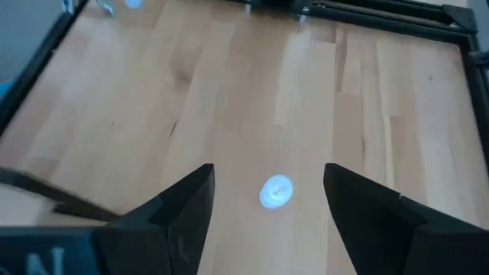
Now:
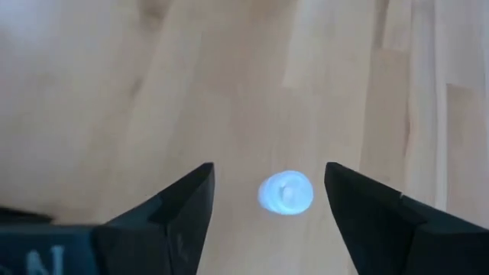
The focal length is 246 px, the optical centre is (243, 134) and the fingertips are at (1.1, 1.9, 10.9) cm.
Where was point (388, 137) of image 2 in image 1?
[349, 152]
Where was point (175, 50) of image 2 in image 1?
[199, 102]
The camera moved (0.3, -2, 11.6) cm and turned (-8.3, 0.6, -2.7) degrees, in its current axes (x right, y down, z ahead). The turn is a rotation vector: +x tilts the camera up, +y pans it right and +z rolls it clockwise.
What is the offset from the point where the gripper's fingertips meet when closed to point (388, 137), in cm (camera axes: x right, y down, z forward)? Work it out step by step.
In image 1: (349, 152)
Lens distortion: small
Corrected for the turn = (349, 152) rotated by (8.3, -0.6, 2.7) degrees = (346, 121)
Disparity in x = 346 - 388 = -42 px
Pixels from centre = 346 - 243 = 103 px
Depth = (focal length · move right - pixels from centre · move ahead) / disparity = (246 · 0.3 - 103 · 11.6) / (-42) = (73.8 - 1194.8) / (-42) = -1121 / (-42) = 26.7 cm
Right of the camera ≈ 15.9 cm
Down from the camera ≈ 0.3 cm
Offset = (right, down, depth) - fingertips = (15.9, 0.3, 26.7) - (1.1, 1.9, 10.9) = (14.8, -1.6, 15.8) cm
If I closed now, would that point be between the fingertips? no
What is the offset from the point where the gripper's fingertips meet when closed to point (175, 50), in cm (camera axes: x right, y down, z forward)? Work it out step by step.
In image 1: (199, 102)
Lens distortion: small
Corrected for the turn = (199, 102) rotated by (8.3, -0.6, 2.7) degrees = (197, 63)
Disparity in x = 197 - 175 = 22 px
Pixels from centre = 197 - 243 = -46 px
Depth = (focal length · move right - pixels from centre · move ahead) / disparity = (246 · 0.3 - (-46) · 11.6) / 22 = (73.8 - (-533.6)) / 22 = 607.4 / 22 = 27.6 cm
Right of the camera = (x - centre x) · depth / focal length = (175 - 243) · 27.6 / 246 = -7.6 cm
Down from the camera = (y - centre y) · depth / focal length = (50 - 134) · 27.6 / 246 = -9.4 cm
Offset = (right, down, depth) - fingertips = (-7.6, -9.4, 27.6) - (1.1, 1.9, 10.9) = (-8.7, -11.3, 16.7) cm
If I closed now, would that point be between the fingertips? no
